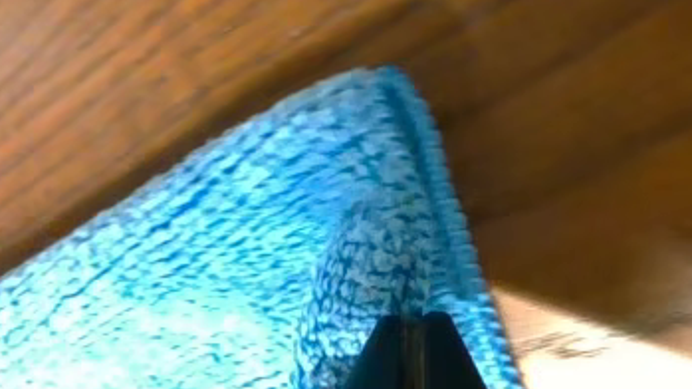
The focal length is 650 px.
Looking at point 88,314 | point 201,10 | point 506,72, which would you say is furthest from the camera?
point 88,314

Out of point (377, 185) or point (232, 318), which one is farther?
point (232, 318)

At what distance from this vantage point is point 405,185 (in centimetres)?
10.0

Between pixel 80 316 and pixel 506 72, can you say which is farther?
pixel 80 316

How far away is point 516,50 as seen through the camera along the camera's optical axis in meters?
0.091

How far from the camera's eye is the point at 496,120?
95 mm

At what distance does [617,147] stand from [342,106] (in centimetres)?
4.1

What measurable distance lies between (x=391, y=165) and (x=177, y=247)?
0.048 m

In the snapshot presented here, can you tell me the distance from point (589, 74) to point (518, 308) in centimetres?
3.9

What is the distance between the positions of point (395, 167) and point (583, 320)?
0.037 meters

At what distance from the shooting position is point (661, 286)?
0.090 m

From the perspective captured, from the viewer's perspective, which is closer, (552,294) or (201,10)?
(552,294)

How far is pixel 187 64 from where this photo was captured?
0.413 ft

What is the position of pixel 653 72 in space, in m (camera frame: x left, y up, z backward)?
(-0.041, 0.016, -0.081)

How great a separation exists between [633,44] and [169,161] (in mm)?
93

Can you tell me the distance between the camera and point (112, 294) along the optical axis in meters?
0.140

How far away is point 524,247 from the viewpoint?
0.099 metres

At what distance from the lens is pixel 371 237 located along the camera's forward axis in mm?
103

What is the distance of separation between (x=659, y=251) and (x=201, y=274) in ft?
0.268

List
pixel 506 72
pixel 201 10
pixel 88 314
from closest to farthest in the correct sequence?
pixel 506 72
pixel 201 10
pixel 88 314

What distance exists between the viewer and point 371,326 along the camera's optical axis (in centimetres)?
10.4

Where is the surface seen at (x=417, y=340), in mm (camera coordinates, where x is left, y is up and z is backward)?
(-9, -18, -83)

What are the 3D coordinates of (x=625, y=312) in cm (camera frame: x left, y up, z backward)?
(-4.2, -1.8, -9.4)
